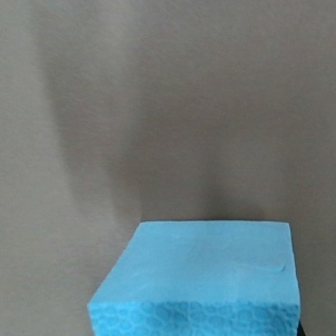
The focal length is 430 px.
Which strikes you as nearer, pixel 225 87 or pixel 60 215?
pixel 225 87

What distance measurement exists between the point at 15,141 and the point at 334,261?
0.134 meters

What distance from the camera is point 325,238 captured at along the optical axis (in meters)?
0.170

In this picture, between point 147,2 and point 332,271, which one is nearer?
point 147,2

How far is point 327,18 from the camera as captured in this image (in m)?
0.141

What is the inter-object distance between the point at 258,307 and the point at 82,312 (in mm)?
101

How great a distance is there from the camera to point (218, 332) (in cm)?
11.7

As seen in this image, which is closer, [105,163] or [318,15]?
[318,15]

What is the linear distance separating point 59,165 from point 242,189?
0.070m

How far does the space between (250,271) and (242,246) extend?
0.057ft

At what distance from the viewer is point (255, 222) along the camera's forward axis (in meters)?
0.170

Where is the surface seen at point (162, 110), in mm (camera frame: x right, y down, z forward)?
(-2, -21, 159)

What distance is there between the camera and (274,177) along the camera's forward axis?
0.537 ft

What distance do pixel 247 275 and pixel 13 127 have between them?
100mm

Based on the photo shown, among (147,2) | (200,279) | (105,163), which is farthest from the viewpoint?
(105,163)

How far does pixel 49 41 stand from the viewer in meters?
0.155

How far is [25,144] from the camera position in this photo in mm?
169

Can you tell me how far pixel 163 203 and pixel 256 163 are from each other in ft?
0.132

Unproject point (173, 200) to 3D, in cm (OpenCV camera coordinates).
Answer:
(0.3, 1.3, 17.1)

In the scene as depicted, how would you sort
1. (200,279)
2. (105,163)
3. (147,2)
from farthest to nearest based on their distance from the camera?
(105,163), (147,2), (200,279)

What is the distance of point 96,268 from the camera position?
183 mm

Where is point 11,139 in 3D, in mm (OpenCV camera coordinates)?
(-57, -10, 168)

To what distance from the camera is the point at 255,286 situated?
4.77 inches
